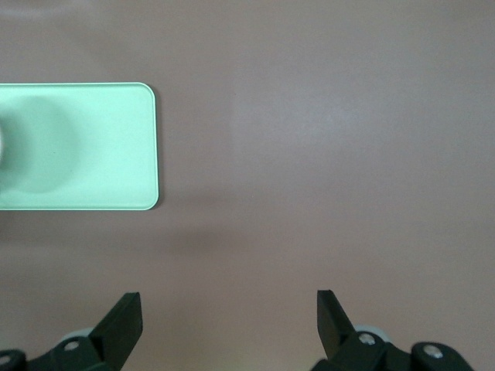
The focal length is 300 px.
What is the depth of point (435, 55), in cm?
59.7
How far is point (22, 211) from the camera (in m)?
0.65
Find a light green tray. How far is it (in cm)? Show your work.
Position in the image: (78, 142)
Edges: (79, 83), (79, 209)
Size in pixels = 209 − 83 = 126 px
Real size ≈ 26.5 cm
Distance from the camera = focal length × real size ÷ size in pixels = 300 × 26.5 ÷ 126 = 63.1 cm
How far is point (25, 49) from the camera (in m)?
0.61
